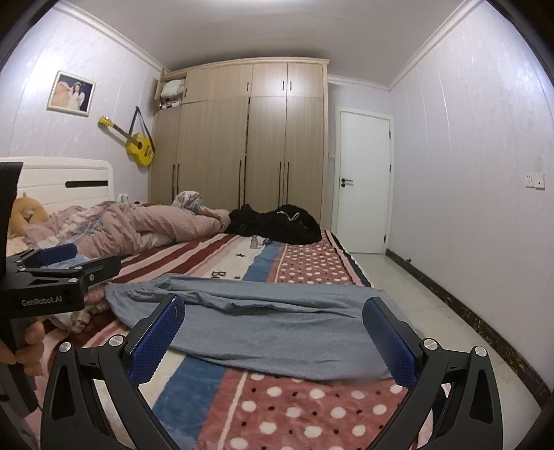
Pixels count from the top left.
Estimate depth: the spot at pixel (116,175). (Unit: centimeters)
roughly 177.1 centimeters
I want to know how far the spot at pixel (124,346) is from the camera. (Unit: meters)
roughly 0.064 meters
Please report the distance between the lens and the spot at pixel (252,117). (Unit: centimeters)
roughly 208.7 centimeters
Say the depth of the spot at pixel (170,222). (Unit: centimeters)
roughly 103.7 centimeters
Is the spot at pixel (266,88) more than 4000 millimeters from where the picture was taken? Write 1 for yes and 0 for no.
0
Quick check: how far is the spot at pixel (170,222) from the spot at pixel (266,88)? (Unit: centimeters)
roughly 192.7 centimeters
